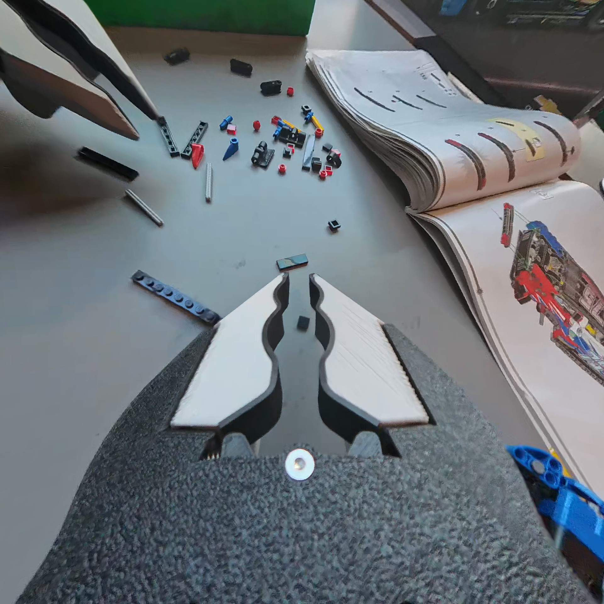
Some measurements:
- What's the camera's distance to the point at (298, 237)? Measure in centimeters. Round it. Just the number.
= 21
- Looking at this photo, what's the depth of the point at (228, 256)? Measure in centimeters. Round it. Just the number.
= 19
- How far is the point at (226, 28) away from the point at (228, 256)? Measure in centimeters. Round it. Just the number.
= 31
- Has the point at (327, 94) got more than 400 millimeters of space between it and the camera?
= no
